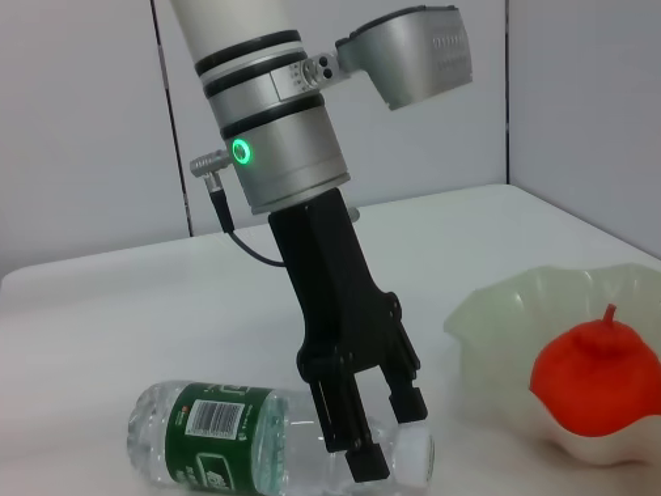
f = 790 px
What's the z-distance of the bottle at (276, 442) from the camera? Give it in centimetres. 45.4
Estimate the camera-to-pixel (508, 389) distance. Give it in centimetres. 48.3
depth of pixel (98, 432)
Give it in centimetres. 55.9
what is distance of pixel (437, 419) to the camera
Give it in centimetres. 53.5
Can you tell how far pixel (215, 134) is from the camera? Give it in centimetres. 88.5
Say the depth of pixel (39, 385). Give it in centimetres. 62.7
